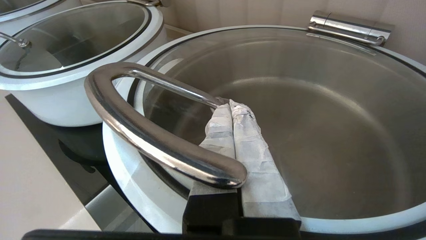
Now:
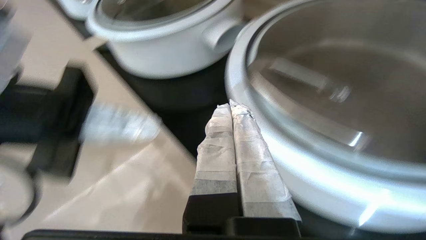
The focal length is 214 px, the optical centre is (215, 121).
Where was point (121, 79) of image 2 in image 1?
[31, 130]
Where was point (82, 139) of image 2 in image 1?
out of view
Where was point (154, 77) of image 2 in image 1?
[70, 125]
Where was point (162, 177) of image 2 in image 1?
out of view
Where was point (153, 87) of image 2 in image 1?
[66, 137]
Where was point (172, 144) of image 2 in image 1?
[77, 210]
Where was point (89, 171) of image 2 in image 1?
out of view
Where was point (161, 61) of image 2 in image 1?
[71, 108]
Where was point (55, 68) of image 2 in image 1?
out of view
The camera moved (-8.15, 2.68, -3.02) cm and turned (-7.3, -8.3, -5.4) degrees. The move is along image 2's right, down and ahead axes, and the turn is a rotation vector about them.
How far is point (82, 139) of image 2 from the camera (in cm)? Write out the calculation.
Match in image 1: out of view, so can't triangulate
Estimated depth: about 19.3 cm
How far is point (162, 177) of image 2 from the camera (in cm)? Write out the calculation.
Match in image 1: out of view, so can't triangulate
Estimated depth: about 32.0 cm
